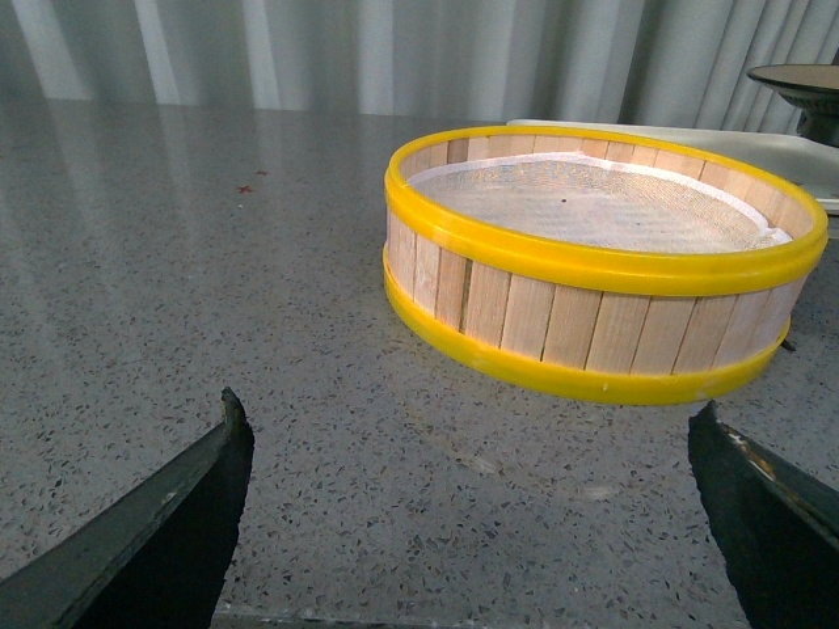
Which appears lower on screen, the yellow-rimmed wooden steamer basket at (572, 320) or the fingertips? In the image, the fingertips appear lower than the yellow-rimmed wooden steamer basket at (572, 320).
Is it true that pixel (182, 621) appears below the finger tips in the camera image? Yes.
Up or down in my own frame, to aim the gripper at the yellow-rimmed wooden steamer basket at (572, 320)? Shift down.
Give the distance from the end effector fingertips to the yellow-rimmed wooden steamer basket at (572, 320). I estimate 0.114 meters.
